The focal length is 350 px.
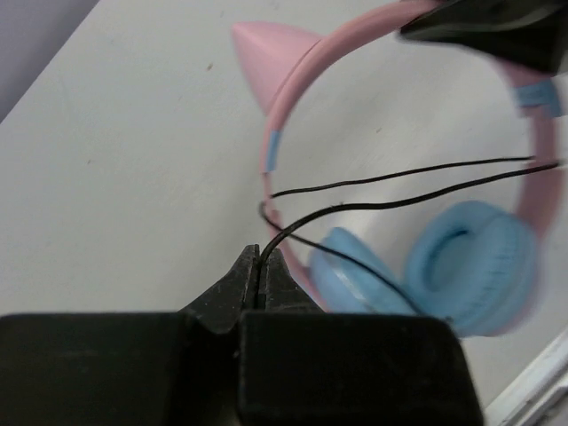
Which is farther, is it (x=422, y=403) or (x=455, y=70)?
(x=455, y=70)

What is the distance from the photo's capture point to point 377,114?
1.224 ft

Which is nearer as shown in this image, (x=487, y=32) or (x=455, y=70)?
(x=487, y=32)

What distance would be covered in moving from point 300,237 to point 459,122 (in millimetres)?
201

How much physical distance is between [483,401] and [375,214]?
201 mm

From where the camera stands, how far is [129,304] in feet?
1.401

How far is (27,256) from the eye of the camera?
475mm

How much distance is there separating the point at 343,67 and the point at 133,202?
30.1 centimetres

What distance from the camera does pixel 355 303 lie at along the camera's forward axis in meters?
0.208

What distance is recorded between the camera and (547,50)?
15.3 centimetres

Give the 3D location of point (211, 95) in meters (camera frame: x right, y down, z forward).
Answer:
(-0.080, -0.148, 0.426)

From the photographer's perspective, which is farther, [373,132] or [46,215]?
[46,215]

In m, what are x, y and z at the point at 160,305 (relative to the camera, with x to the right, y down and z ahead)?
(-0.140, 0.107, 0.416)

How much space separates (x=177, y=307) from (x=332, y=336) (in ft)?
1.339

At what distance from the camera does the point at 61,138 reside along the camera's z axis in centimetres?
48.0

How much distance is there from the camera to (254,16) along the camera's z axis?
1.386 ft

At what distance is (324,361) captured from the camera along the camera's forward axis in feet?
0.102

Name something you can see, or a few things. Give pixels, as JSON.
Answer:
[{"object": "thin black cord", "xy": [399, 203]}]
